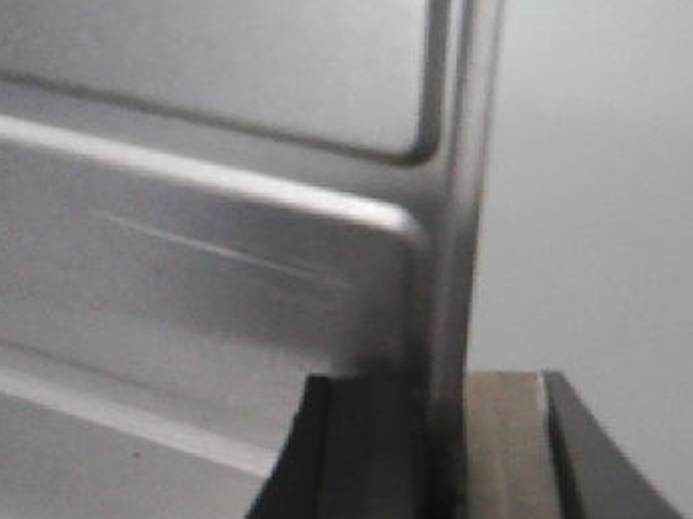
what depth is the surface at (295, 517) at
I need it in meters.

The surface at (295, 517) sits about 0.094 meters away.

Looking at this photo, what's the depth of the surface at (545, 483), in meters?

Close to 0.100 meters.

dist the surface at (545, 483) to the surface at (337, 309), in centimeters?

The distance is about 3.1 centimeters.

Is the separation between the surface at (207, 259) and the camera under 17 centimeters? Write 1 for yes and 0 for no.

1

